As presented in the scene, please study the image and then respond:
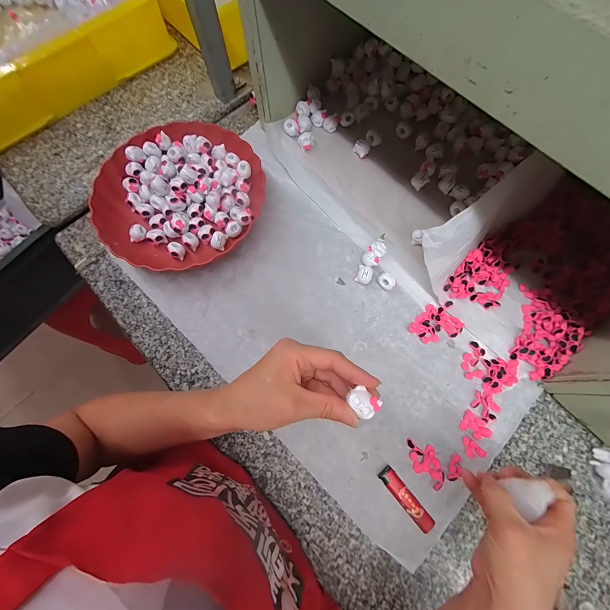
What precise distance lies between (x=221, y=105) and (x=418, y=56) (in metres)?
0.41

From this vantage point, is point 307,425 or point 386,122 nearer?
point 307,425

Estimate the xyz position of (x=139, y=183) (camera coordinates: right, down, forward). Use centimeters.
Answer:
(-25.9, -19.0, 43.5)

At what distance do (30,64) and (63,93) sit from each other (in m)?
0.07

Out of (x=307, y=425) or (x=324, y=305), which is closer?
(x=307, y=425)

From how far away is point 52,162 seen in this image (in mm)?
463

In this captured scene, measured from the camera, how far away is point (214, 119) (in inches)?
19.53

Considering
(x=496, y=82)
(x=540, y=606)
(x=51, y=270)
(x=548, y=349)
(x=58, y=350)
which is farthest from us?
(x=58, y=350)

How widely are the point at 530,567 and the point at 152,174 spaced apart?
0.60 m

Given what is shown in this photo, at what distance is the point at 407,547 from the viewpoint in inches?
12.63

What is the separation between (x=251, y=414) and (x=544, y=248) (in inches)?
18.00

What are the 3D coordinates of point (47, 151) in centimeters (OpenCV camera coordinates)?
(-43.4, -25.9, 46.9)

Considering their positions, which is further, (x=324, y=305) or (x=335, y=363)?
(x=324, y=305)

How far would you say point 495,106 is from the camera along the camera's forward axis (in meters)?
0.20

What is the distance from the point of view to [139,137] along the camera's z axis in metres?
0.43

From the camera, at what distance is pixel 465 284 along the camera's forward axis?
0.37 meters

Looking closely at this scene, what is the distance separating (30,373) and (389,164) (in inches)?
56.16

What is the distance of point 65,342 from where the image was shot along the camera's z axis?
3.397 feet

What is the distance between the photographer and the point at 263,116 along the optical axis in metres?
0.45

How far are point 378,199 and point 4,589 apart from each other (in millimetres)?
484

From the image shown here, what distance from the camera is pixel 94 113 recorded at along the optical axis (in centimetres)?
49.2

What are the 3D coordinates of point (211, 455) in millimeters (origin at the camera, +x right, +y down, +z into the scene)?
(-112, 180, 333)

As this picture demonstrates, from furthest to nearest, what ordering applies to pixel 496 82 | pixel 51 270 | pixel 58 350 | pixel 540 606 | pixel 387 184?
pixel 58 350
pixel 51 270
pixel 387 184
pixel 540 606
pixel 496 82
